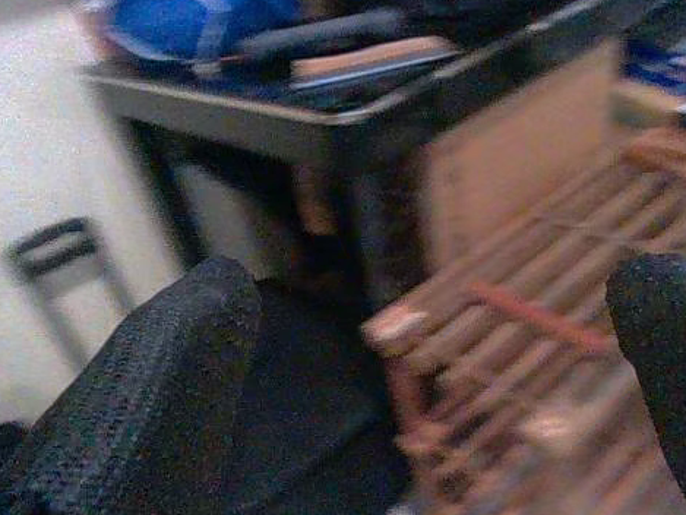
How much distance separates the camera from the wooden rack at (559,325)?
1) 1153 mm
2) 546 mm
2
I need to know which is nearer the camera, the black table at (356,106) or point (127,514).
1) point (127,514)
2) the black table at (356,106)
1
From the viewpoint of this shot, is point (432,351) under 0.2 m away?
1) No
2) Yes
1
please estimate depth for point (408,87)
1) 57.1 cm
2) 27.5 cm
1
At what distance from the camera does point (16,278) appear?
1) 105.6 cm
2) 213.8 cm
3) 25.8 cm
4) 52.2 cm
1
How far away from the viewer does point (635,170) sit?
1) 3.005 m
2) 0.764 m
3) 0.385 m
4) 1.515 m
2
